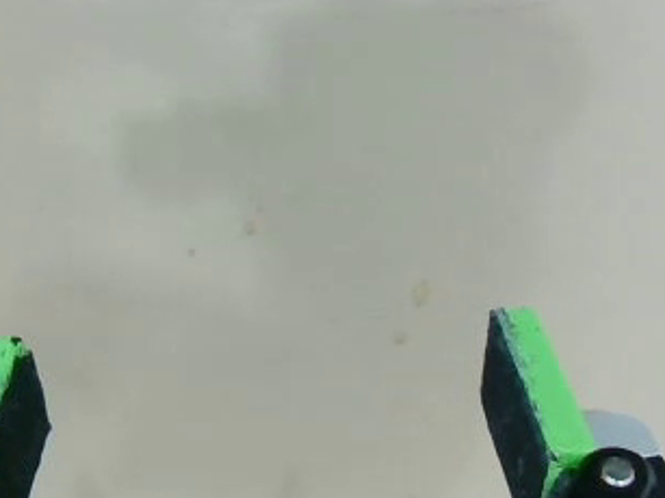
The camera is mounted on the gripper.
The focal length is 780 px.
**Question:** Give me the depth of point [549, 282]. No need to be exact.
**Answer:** 0.34 metres

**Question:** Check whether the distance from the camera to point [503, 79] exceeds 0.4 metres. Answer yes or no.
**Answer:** no

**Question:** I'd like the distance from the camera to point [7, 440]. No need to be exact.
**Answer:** 0.11 metres

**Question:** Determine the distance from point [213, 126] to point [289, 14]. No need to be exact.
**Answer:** 0.05 metres

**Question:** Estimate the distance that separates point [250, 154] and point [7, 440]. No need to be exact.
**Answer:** 0.21 metres

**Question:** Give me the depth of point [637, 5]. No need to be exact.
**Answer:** 0.30 metres

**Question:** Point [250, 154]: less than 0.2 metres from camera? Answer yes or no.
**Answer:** no

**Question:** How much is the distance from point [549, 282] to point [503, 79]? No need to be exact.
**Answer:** 0.09 metres

